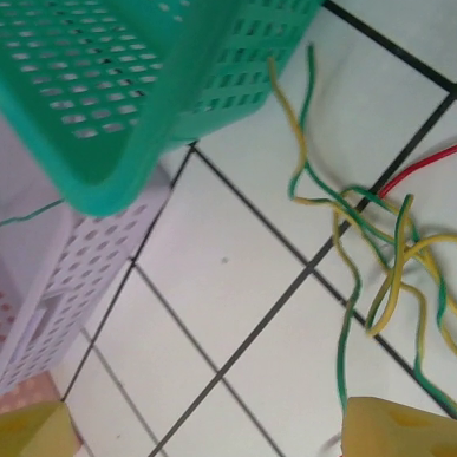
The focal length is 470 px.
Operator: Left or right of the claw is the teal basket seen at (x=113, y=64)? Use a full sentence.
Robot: From the hand's current position, the teal basket seen at (x=113, y=64) is to the left.
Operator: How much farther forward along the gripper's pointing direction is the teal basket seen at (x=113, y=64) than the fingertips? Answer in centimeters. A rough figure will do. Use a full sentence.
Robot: The gripper's remaining advance to be level with the teal basket seen at (x=113, y=64) is 19 cm.
